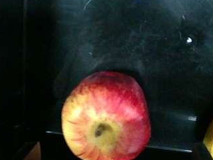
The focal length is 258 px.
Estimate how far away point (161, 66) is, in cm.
23.8
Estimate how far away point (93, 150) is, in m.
0.189
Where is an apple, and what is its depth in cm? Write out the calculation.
Location: (107, 118)
Endpoints: (62, 127), (148, 111)
Size in pixels = sqrt((148 - 62)^2 + (127 - 111)^2) = 87 px
Real size ≈ 6.4 cm
Distance from the camera = focal length * real size / size in pixels = 258 * 6.4 / 87 = 19.0 cm
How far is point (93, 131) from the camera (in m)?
0.186
